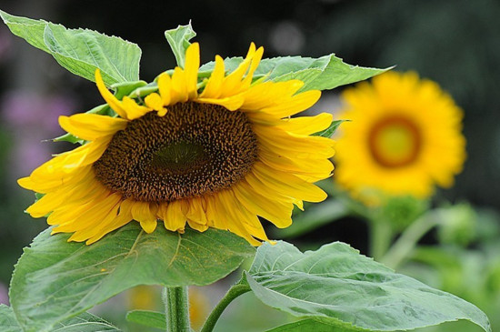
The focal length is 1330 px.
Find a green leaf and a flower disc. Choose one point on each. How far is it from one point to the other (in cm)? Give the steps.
Green leaf: pixel (304, 70), depth ≈ 83.8 cm
Flower disc: pixel (179, 153), depth ≈ 89.3 cm
Gap across the image ≈ 9.6 cm
Depth gap = 89.3 - 83.8 = 5.5 cm
Straight-line distance = √(gap across the image² + depth gap²) = √(9.6² + 5.5²) = 11.1 cm
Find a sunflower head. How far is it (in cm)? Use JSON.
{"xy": [188, 155], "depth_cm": 90.3}
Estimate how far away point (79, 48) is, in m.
0.876
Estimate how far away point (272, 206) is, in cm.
89.7
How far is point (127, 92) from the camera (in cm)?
80.6
